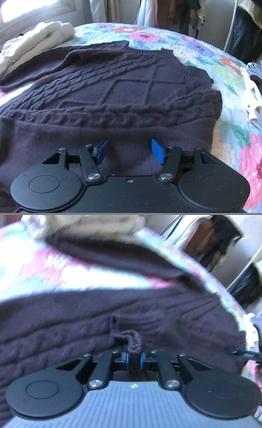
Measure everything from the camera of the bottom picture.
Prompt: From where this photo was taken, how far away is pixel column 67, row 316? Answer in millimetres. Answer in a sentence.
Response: Seen from the camera, pixel column 67, row 316 lies at a depth of 152 mm.

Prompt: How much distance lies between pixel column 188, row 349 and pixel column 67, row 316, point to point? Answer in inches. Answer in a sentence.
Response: Between pixel column 188, row 349 and pixel column 67, row 316, the distance is 7.9 in.

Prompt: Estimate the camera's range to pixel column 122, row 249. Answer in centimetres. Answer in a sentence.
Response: Measured from the camera, pixel column 122, row 249 is 31.3 cm away.

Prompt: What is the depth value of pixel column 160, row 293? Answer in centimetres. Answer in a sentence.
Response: From the lens, pixel column 160, row 293 is about 26.8 cm away.

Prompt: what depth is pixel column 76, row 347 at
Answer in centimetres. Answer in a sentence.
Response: Pixel column 76, row 347 lies at roughly 13.7 cm from the camera.

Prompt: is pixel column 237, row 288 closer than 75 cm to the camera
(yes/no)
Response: No

